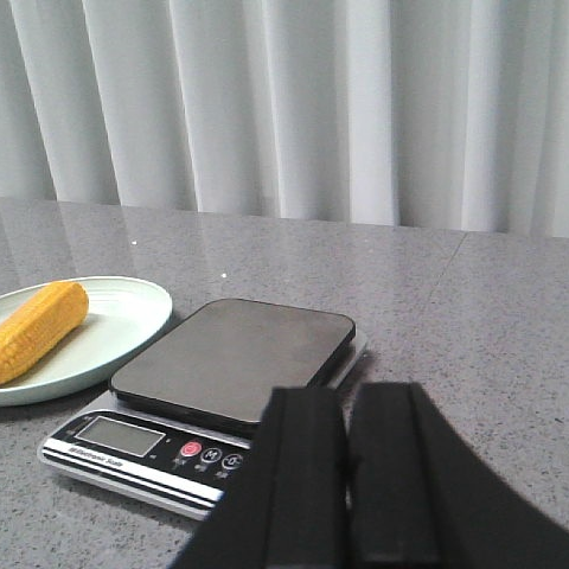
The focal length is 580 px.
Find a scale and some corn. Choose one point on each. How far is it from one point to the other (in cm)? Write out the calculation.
Scale: pixel (164, 439), depth ≈ 36.2 cm
Corn: pixel (32, 331), depth ≈ 46.9 cm
Gap across the image ≈ 14.6 cm
Depth gap = 46.9 - 36.2 = 10.7 cm
Distance = √(gap across the image² + depth gap²) = √(14.6² + 10.7²) = 18.1 cm
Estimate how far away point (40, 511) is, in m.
0.345
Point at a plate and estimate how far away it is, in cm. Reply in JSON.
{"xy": [129, 308], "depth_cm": 55.0}
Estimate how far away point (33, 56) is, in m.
0.880
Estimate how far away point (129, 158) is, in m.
0.905
